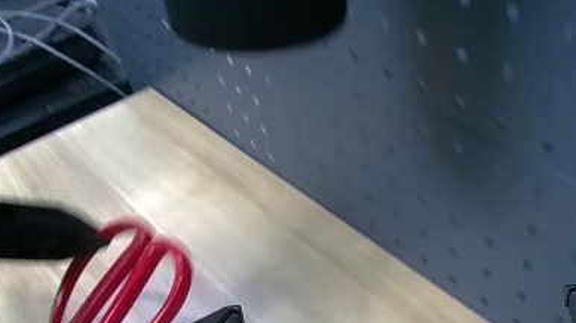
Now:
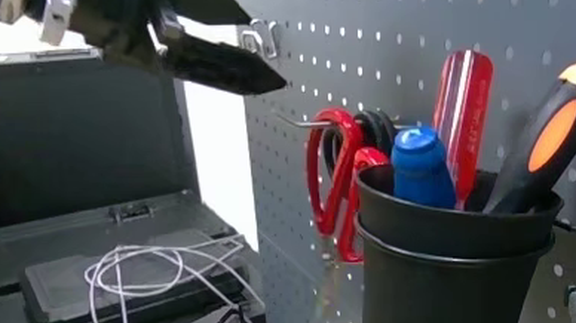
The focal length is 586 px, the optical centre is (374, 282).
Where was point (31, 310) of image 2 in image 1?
out of view
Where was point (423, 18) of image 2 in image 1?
out of view
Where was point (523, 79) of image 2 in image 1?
out of view
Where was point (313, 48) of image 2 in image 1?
out of view
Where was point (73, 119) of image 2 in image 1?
out of view
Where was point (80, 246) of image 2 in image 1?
out of view
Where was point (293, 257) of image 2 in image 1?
out of view
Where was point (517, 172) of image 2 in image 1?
out of view
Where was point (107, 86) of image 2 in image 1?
out of view
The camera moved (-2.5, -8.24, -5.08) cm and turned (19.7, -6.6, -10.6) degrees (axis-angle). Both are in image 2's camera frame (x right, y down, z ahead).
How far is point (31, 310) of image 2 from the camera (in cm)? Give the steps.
In image 1: out of view, so can't triangulate
Depth ≈ 78.6 cm
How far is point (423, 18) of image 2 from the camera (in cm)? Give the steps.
In image 1: out of view, so can't triangulate
Depth ≈ 30.7 cm
